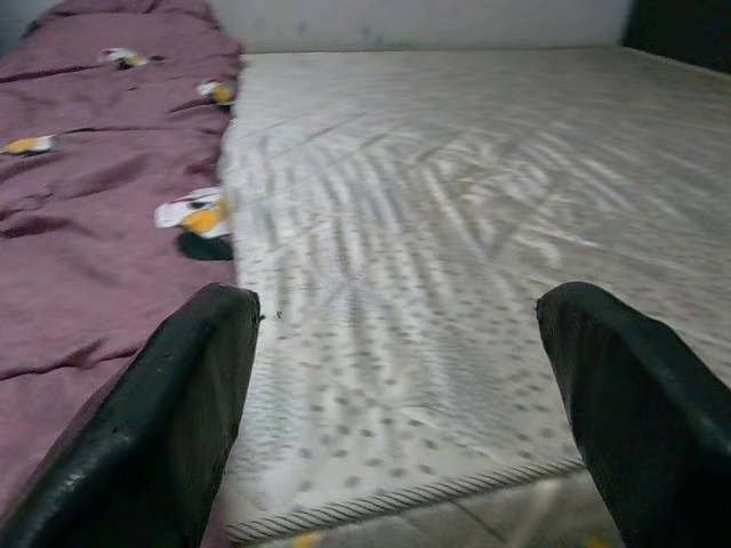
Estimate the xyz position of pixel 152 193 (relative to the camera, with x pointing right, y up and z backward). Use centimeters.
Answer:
(-23.6, 8.5, -51.3)

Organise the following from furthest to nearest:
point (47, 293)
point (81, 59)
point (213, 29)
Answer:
point (213, 29)
point (81, 59)
point (47, 293)

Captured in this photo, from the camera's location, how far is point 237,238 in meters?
0.490

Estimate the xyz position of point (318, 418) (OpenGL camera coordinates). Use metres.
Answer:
(-0.032, -0.097, -0.308)

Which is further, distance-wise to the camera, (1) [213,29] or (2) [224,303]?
(1) [213,29]

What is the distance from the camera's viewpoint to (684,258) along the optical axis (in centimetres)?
47.4

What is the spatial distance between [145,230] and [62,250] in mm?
72

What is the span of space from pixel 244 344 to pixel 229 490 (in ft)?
0.696

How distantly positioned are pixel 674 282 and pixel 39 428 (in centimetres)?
51.7

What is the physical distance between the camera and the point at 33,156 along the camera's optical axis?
581 millimetres

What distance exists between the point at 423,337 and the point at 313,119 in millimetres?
570

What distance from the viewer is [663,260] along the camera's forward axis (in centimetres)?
46.9

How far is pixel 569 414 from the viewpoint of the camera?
9.2 cm

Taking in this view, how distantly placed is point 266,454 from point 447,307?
194 millimetres

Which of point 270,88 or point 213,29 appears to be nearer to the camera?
point 270,88

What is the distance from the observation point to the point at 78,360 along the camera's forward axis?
0.296m

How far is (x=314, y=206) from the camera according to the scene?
0.556 metres

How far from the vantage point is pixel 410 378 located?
337 mm

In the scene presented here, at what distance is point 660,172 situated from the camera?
2.155ft

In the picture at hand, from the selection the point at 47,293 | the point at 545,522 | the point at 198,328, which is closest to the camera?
the point at 198,328

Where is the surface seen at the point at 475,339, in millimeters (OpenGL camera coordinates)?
(87, -55, -370)

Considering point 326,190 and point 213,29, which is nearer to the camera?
point 326,190

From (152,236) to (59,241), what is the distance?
8.1cm
